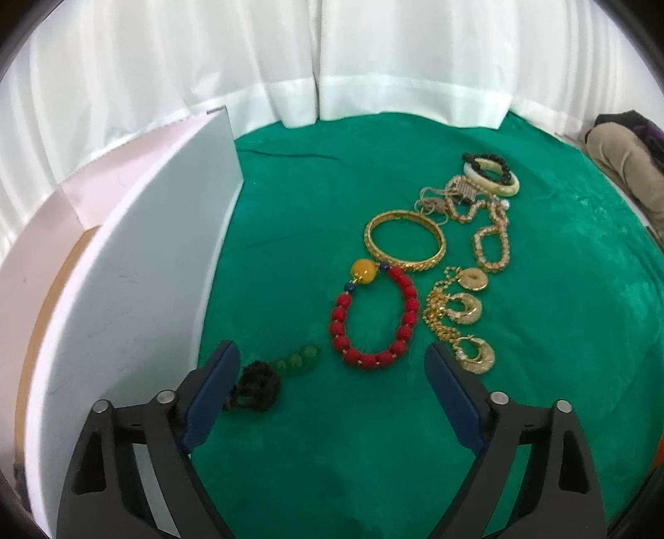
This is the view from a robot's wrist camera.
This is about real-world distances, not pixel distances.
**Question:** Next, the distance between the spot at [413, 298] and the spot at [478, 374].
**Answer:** around 6.5 cm

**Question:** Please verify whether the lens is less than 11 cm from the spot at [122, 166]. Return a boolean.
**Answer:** false

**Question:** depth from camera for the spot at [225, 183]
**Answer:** around 22.4 cm

